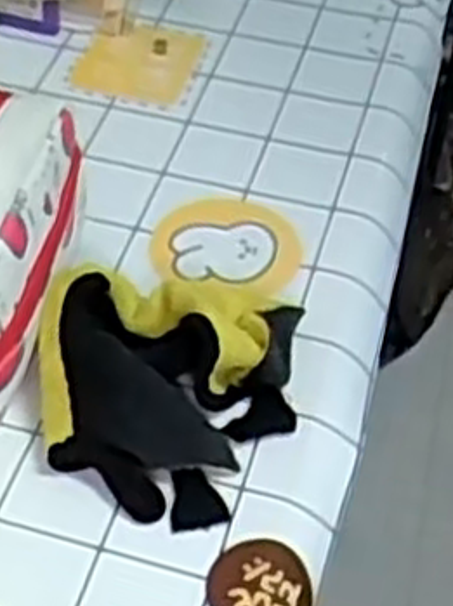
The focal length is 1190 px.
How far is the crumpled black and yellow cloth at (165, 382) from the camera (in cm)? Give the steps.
Opposite edges: (175, 279), (175, 533)
Real size ≈ 11.5 cm
Apparent size = 533 − 279 = 254 px
Depth = focal length × real size ÷ apparent size = 1190 × 11.5 ÷ 254 = 53.9 cm
